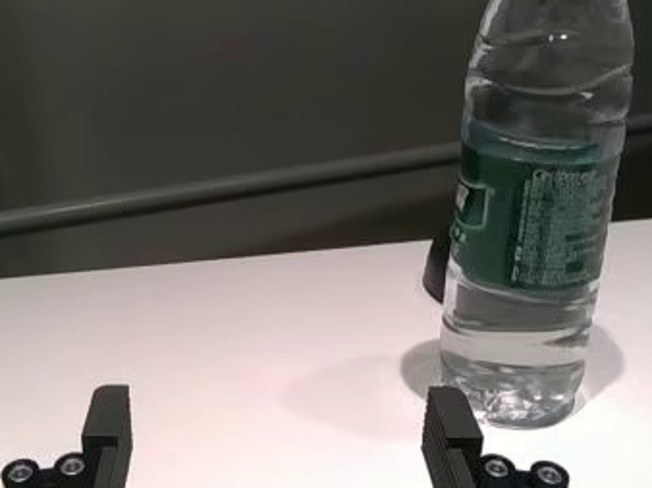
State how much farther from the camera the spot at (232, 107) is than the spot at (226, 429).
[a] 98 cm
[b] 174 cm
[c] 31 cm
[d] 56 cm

[d]

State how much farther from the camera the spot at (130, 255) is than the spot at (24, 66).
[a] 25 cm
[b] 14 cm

[b]

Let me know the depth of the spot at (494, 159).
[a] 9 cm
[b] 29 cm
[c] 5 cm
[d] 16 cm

[b]

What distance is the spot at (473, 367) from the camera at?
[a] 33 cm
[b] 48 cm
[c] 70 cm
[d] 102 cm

[a]

